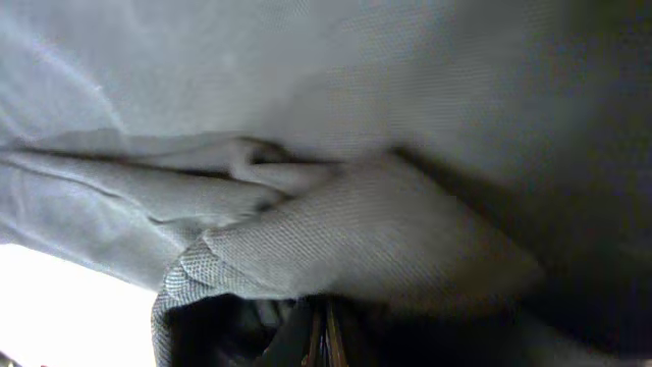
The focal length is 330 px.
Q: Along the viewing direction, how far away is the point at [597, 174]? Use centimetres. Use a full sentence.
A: The point at [597, 174] is at a depth of 6.7 centimetres.
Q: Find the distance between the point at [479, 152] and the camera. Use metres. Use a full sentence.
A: From the viewpoint of this photo, the point at [479, 152] is 0.075 metres away.
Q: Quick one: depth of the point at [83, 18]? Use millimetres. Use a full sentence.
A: The point at [83, 18] has a depth from the camera of 123 millimetres.
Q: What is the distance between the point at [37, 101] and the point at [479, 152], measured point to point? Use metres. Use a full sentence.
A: As the crow flies, the point at [37, 101] to the point at [479, 152] is 0.203 metres.
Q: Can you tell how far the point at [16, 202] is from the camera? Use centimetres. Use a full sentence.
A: The point at [16, 202] appears at a camera distance of 17.4 centimetres.
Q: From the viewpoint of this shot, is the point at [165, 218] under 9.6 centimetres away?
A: No
